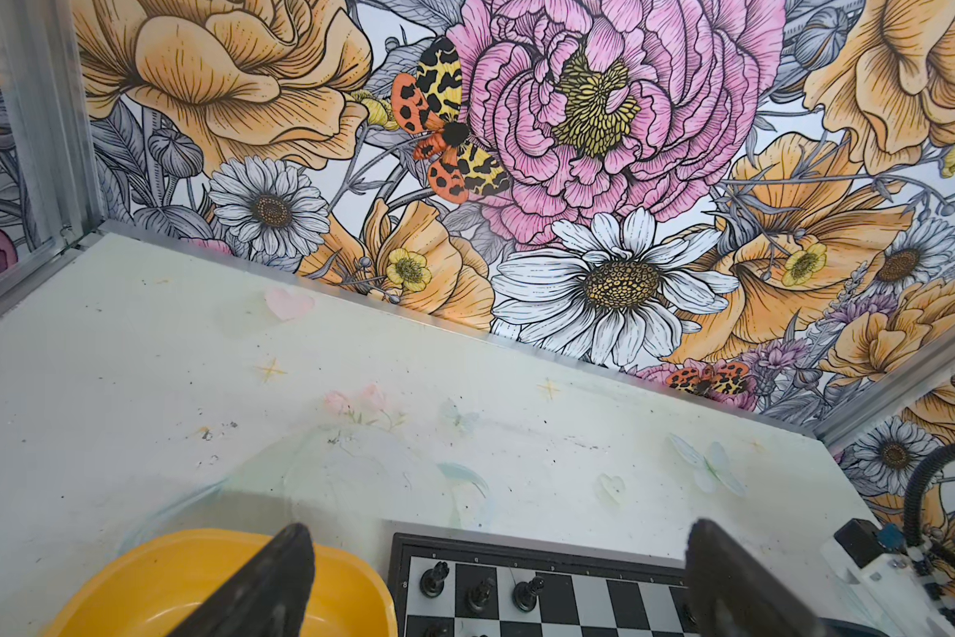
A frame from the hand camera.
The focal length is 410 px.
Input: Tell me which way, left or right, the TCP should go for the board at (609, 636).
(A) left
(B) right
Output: B
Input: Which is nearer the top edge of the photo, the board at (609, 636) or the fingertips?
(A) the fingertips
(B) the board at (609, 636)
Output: A
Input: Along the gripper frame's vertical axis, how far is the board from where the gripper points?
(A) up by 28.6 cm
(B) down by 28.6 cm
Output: B
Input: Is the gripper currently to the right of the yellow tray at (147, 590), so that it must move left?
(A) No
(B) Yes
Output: B
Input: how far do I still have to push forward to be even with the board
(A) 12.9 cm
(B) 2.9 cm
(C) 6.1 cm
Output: A
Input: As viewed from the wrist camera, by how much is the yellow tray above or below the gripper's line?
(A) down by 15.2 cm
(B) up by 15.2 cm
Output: A
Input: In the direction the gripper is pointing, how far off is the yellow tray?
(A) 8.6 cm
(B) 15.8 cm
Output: A
